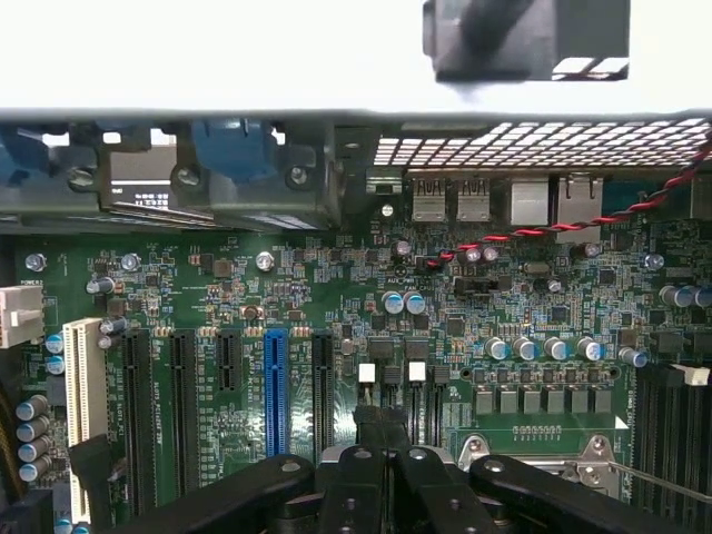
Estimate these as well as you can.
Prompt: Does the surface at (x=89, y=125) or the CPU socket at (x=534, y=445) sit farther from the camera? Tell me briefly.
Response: The more distant is the CPU socket at (x=534, y=445).

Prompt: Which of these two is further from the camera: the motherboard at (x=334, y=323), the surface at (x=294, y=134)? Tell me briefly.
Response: The motherboard at (x=334, y=323) lies farther out.

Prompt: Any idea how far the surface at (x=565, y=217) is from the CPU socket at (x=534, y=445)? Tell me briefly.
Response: Just about 0.105m.

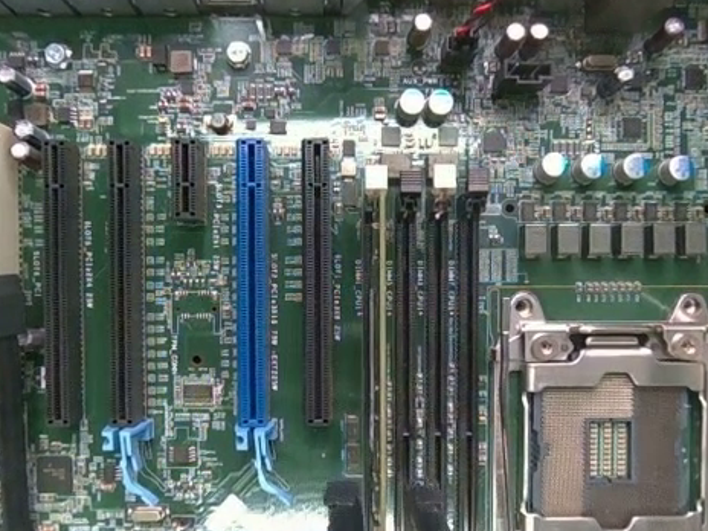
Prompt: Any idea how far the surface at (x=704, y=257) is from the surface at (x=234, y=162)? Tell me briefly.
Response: Just about 0.159m.

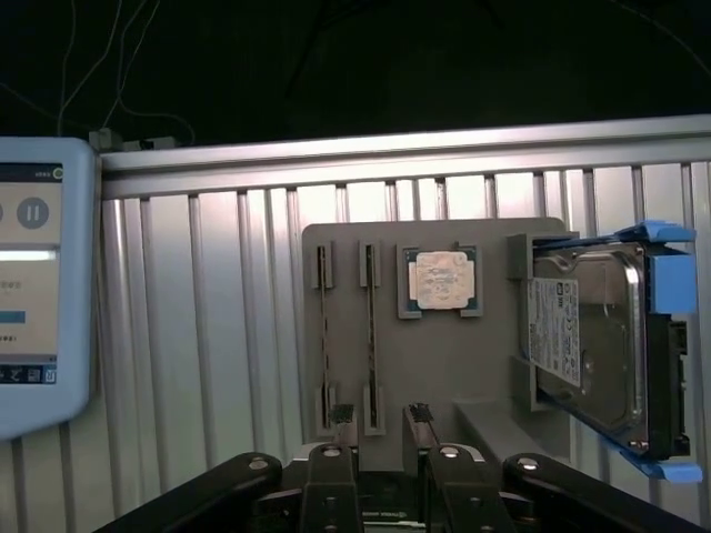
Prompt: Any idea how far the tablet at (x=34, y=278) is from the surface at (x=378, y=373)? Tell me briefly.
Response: Just about 0.270m.

